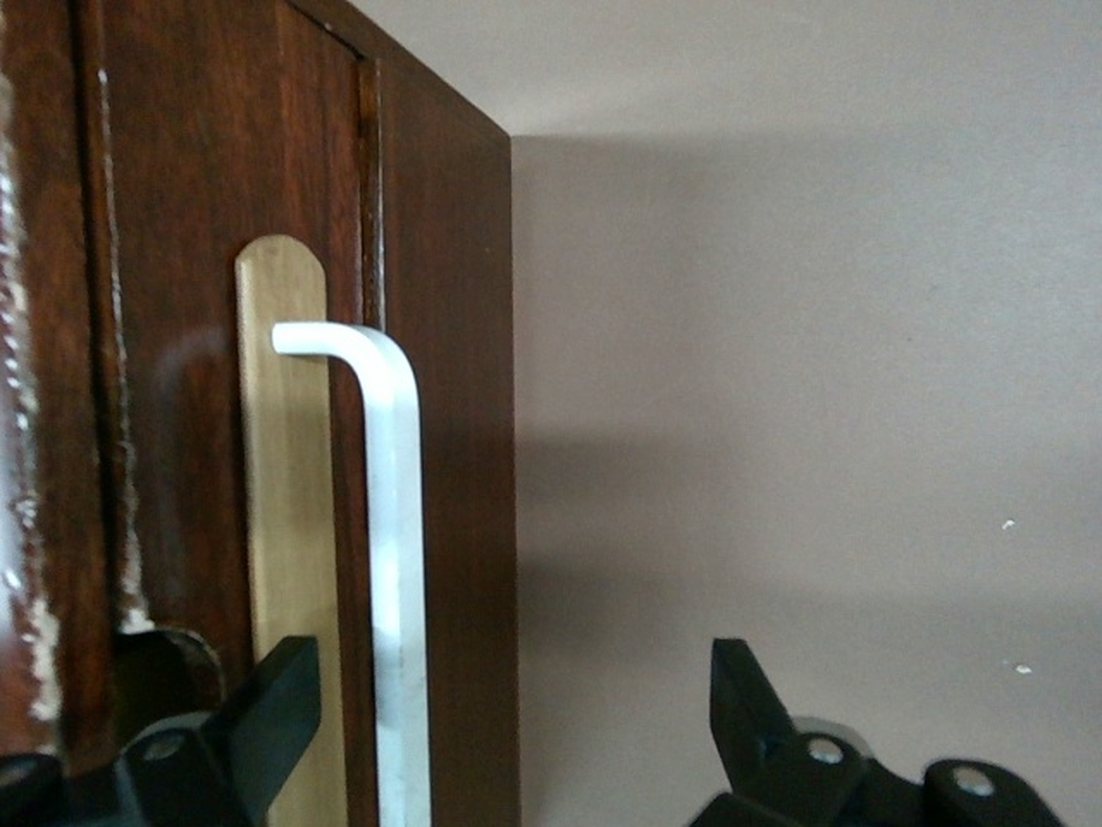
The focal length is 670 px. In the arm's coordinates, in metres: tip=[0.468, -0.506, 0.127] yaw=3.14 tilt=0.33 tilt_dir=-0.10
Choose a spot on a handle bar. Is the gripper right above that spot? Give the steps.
Handle bar: pixel (396, 588)
Where the gripper would land: (632, 544)
Gap right in the picture ≈ -0.020 m
Gap up in the picture ≈ 0.025 m (measured in the arm's xy plane; from this camera angle, the point appears below the landing spot)
Picture right, in the arm's axes = (cos(yaw), sin(yaw)) = (cos(3.14), sin(3.14)) = (-1.000, 0.002)
Picture up, in the arm's axes = (-sin(yaw), cos(yaw)) = (-0.002, -1.000)
Move = gap right × picture right + gap up × picture up = -0.020 × (-1.000, 0.002) + 0.025 × (-0.002, -1.000) = (0.020, -0.025) m
Target = tip + move = (0.468, -0.506) + (0.020, -0.025) = (0.488, -0.531) m
Distance to move = √(0.020² + (-0.025)²) = 0.032 m
Lined up (within 0.02 m)? 0.032 ≥ 0.02, so no
